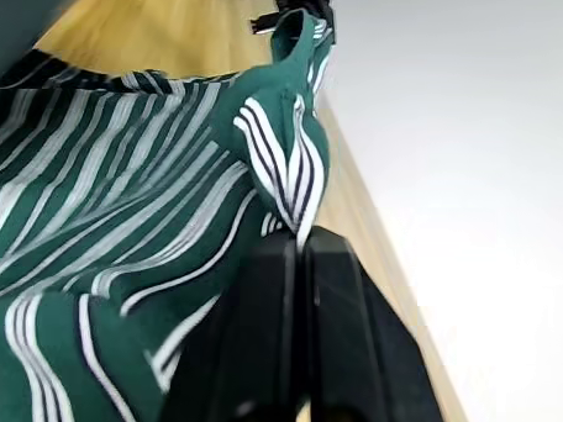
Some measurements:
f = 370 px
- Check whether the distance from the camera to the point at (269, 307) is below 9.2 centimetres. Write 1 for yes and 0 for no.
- 1
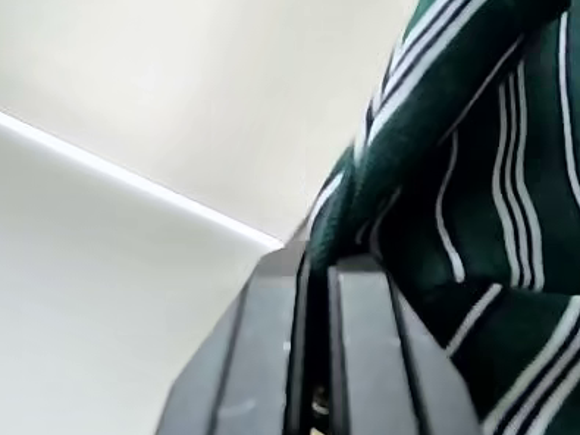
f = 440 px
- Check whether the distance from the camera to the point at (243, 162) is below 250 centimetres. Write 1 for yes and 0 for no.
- 1
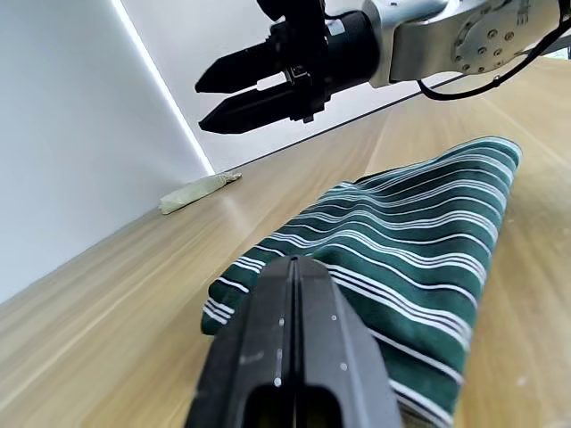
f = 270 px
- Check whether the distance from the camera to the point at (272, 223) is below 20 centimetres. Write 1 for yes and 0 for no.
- 0
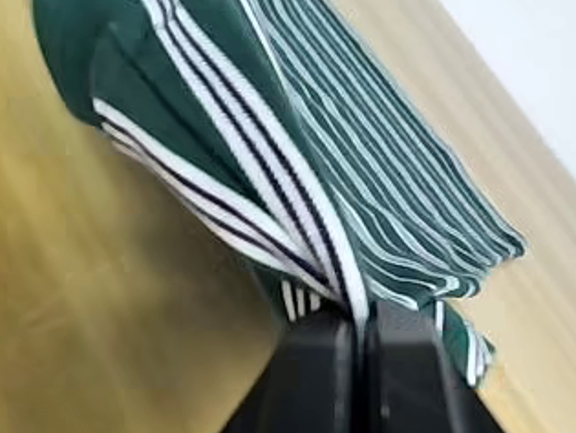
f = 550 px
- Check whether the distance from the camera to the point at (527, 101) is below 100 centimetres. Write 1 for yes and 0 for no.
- 1
